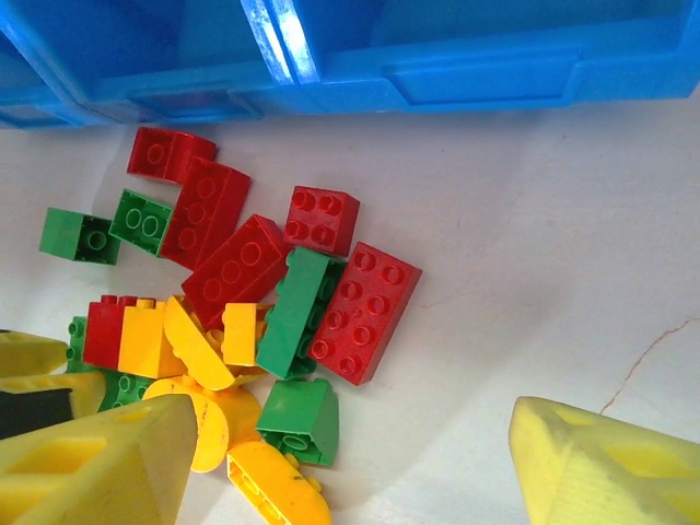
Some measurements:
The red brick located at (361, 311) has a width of 0.034 meters.
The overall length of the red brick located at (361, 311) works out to 0.063 meters.
